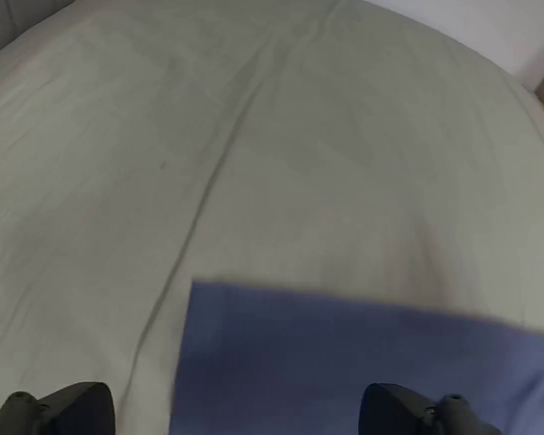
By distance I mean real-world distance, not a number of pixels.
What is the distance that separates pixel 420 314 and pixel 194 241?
0.466 feet

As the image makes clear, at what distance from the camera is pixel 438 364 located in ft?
0.450

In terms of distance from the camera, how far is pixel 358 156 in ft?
0.713

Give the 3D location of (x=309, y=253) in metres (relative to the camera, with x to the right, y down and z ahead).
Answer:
(0.022, 0.020, 0.163)

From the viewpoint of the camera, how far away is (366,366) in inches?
5.15

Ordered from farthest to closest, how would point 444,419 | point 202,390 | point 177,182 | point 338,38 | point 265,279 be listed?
1. point 338,38
2. point 177,182
3. point 265,279
4. point 202,390
5. point 444,419

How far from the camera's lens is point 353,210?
0.186 meters

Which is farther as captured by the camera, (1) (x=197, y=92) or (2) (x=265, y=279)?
(1) (x=197, y=92)

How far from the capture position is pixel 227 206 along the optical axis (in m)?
0.172

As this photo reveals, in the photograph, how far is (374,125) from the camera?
9.72 inches

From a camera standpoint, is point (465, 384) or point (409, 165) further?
point (409, 165)

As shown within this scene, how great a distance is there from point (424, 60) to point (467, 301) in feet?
1.378

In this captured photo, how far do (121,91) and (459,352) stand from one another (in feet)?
1.111

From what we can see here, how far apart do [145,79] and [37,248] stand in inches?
7.41

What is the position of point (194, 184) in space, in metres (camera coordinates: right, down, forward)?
(-0.049, -0.022, 0.177)

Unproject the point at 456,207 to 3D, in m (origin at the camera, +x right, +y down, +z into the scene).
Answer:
(0.154, -0.013, 0.210)

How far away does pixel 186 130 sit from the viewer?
0.205 m

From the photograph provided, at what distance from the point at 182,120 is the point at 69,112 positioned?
0.370 ft

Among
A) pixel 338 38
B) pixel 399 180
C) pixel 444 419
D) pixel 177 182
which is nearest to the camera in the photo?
pixel 444 419

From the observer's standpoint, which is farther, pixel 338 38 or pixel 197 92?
pixel 338 38

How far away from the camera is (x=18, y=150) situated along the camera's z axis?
0.176 meters

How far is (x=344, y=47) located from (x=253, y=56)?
0.485 ft

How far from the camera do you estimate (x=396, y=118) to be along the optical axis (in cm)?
26.3
